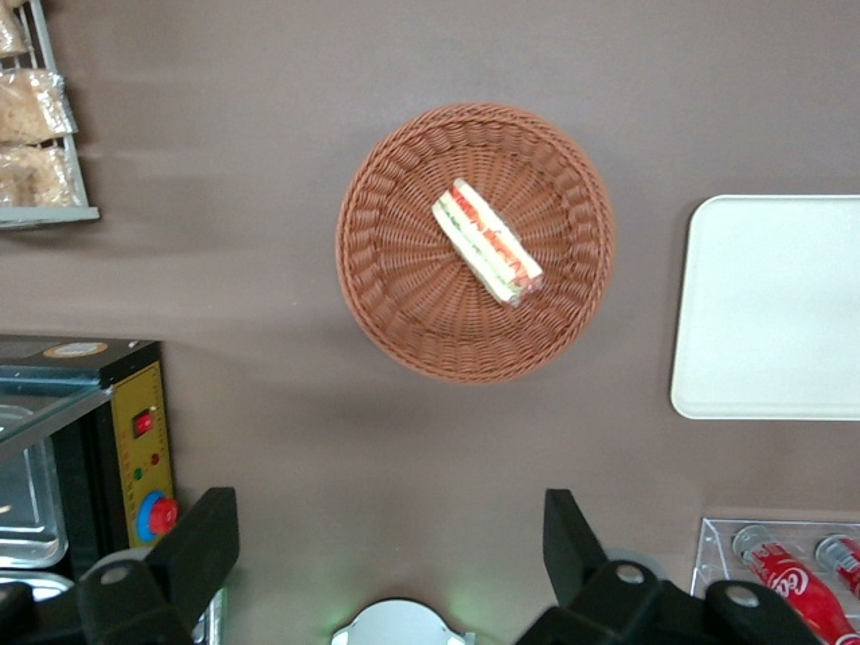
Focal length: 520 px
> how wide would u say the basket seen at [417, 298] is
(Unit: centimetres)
28.9 cm
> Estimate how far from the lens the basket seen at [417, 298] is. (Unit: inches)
24.0 in
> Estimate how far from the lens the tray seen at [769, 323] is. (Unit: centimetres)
61.0 cm
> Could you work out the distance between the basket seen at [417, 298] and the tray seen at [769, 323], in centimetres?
41.6 cm
